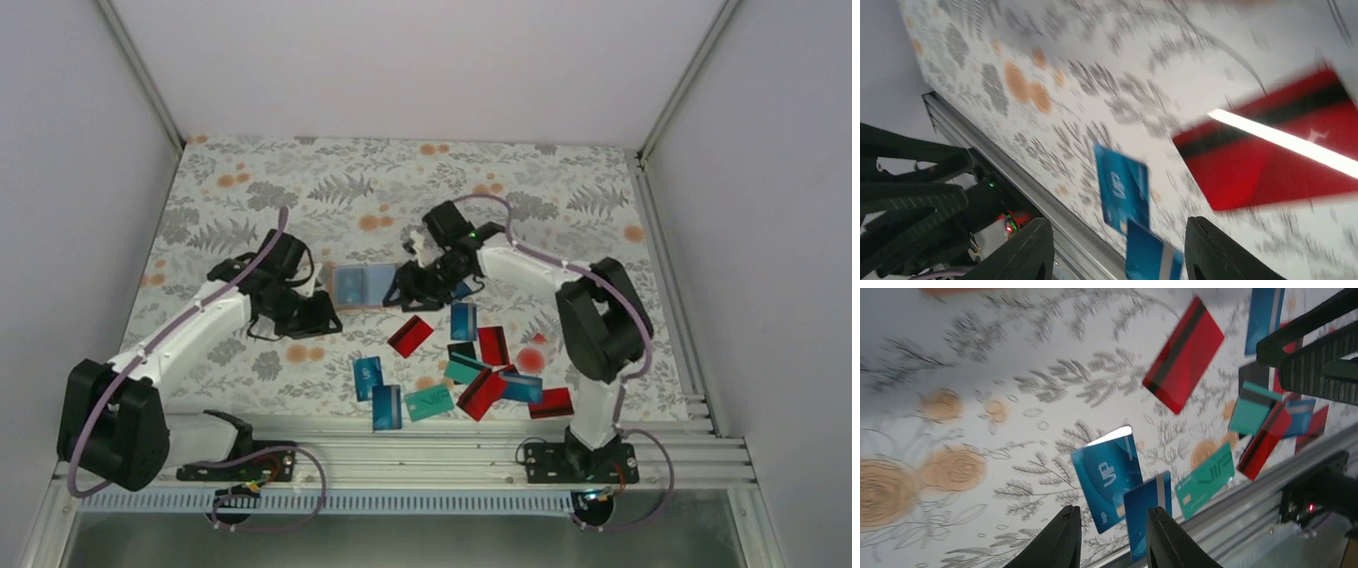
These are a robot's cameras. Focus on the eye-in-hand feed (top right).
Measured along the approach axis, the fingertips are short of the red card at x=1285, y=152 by 1.5 inches.
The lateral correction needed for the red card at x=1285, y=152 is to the right.
